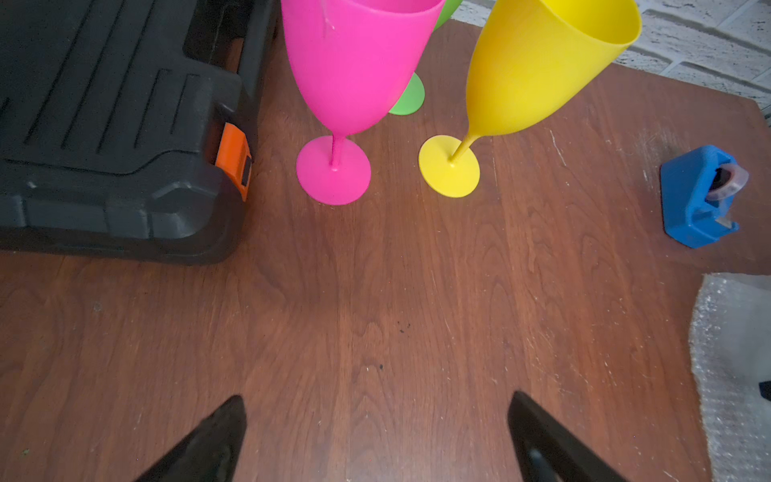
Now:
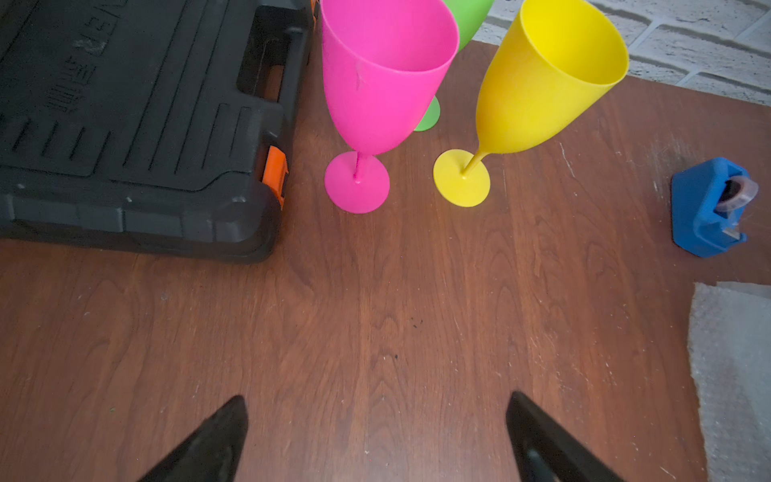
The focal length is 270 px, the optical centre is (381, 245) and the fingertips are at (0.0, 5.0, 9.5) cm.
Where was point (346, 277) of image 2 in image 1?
[323, 278]
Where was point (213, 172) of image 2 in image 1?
[149, 151]
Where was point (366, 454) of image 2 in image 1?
out of view
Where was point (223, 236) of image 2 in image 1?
[163, 231]
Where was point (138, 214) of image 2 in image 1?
[45, 203]
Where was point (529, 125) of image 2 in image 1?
[528, 98]
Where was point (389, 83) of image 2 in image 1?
[365, 28]
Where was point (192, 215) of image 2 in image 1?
[119, 205]
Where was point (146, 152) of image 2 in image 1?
[59, 125]
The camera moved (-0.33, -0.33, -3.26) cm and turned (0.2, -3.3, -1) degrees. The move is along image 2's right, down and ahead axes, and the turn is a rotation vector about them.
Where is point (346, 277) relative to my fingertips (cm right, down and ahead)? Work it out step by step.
Match in image 1: (323, 278)
Lens distortion: small
Without the rotation = (323, 278) rotated by (-0.2, 3.3, 1) degrees = (338, 278)
Shift in x = 338 - 346 = -8 px, too small to triangulate
Depth by eye ~ 27.5 cm
Right of the camera ~ -3.5 cm
Down from the camera ~ 3.0 cm
From the fingertips = (right, down, depth) - fingertips = (-3.5, 3.0, 27.5) - (0.0, 5.0, 9.5) = (-3.5, -2.0, 18.0) cm
Between the fingers? no
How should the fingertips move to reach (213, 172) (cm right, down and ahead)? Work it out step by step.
Match in image 1: (149, 151)
Lens distortion: small
Without the rotation = (149, 151) rotated by (-0.2, 3.3, 1) degrees = (177, 153)
Shift in x = 177 - 213 = -36 px
Pixels from centre = 177 - 381 = -204 px
Depth = (focal length * move right - pixels from centre * move ahead) / shift = (270 * (-0.33) - (-204) * (-3.26)) / (-36) = (-89.1 - 665.04) / (-36) = -754.14 / (-36) = 20.9 cm
Right of the camera ~ -13.0 cm
Down from the camera ~ -5.3 cm
From the fingertips = (right, down, depth) - fingertips = (-13.0, -5.3, 20.9) - (0.0, 5.0, 9.5) = (-13.0, -10.3, 11.4) cm
Between the fingers? no
